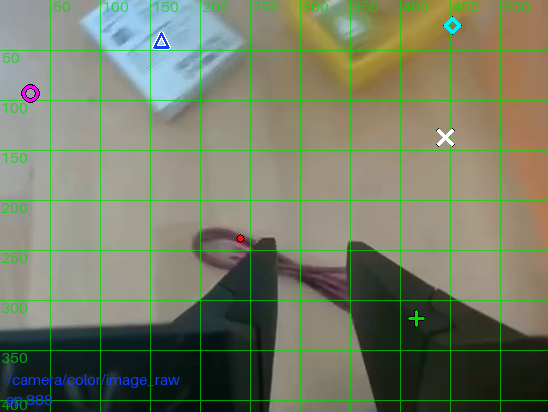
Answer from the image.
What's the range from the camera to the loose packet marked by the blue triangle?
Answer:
289 mm
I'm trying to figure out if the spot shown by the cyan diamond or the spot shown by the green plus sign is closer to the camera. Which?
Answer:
The spot shown by the green plus sign
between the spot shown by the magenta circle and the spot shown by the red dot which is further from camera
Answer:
The spot shown by the magenta circle
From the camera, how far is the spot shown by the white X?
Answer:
262 mm
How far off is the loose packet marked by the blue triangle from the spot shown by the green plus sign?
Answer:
291 mm
